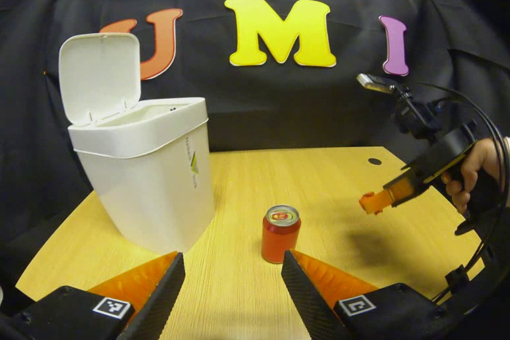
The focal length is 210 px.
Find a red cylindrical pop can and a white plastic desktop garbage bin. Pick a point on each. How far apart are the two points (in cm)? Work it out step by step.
Red cylindrical pop can: pixel (280, 234), depth: about 29.8 cm
White plastic desktop garbage bin: pixel (151, 191), depth: about 27.8 cm
Difference in the image plane: about 19.9 cm
Depth difference = 29.8 - 27.8 = 2.0 cm
Distance = sqrt(difference in the image plane^2 + depth difference^2) = sqrt(19.9^2 + 2.0^2) = 20.0 cm
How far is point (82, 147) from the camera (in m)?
0.267
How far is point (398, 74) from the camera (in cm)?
52.8
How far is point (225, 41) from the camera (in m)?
0.528
